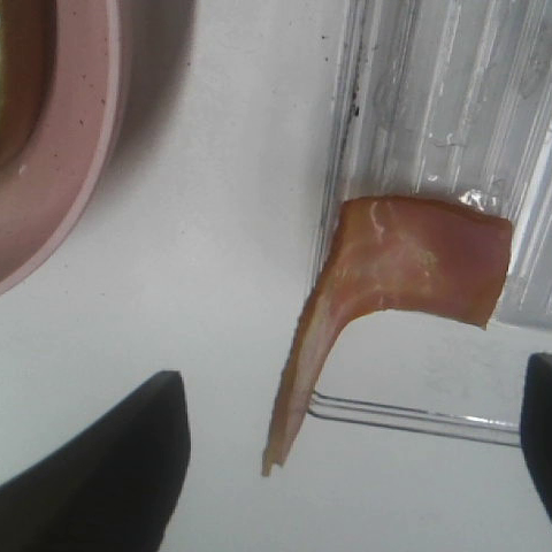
Is my end effector aligned on the pink plate near 30,201 inside 2 inches? Return JSON. -> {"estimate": false}
Determine if the end effector, advanced 2 inches along its pointing direction, would still be short of the pink plate near 30,201. Return JSON. -> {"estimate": true}
